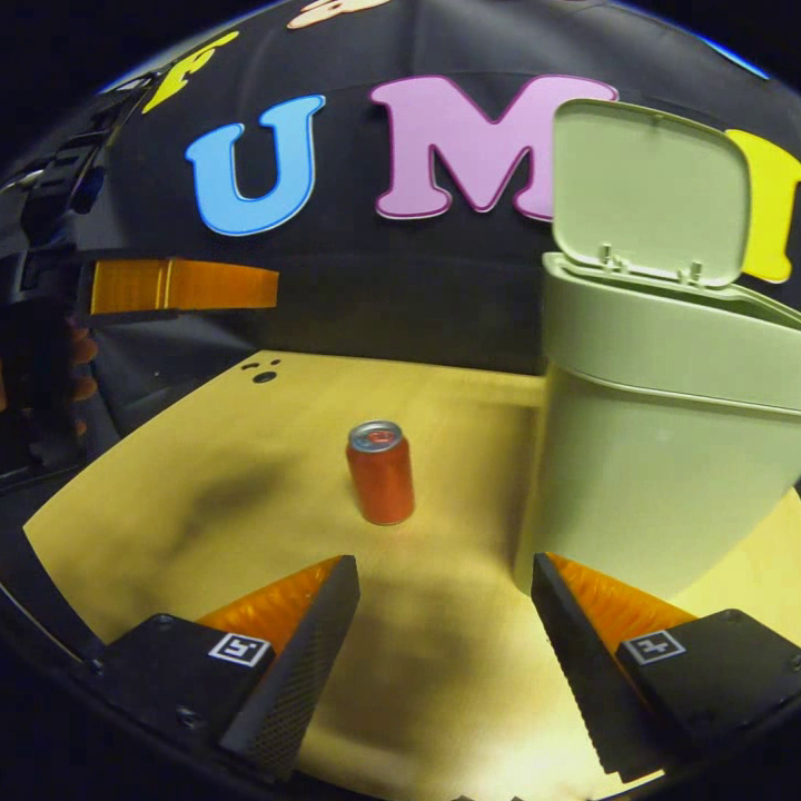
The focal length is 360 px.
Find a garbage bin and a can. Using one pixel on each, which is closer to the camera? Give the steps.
Garbage bin: pixel (702, 382), depth ≈ 12.4 cm
Can: pixel (376, 452), depth ≈ 31.2 cm
Depths: 12.4 < 31.2
Closer to the camera: garbage bin
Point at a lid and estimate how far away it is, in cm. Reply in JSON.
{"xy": [672, 185], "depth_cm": 19.4}
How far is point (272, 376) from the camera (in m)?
0.709
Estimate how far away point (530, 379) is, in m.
0.656
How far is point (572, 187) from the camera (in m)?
0.227
